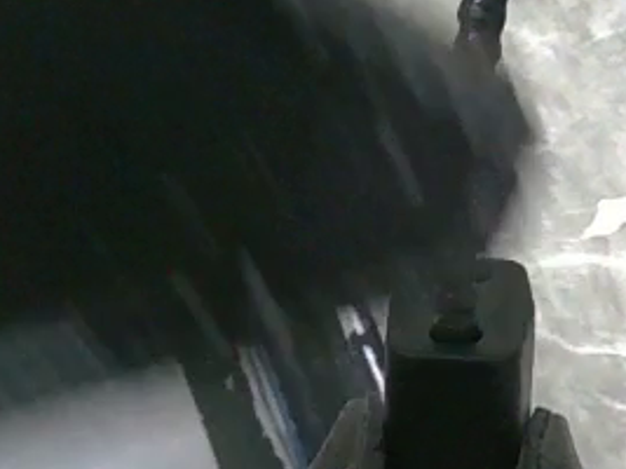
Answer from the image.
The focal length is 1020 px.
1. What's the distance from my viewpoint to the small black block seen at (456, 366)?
Approx. 11.9 cm
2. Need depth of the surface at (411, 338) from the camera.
Approx. 12.3 cm
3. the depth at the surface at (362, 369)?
Approx. 39.2 cm
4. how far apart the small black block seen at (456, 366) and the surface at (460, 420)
Approx. 0.7 cm
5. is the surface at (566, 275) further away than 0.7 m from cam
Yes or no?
No
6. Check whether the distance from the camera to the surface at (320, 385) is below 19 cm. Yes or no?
No
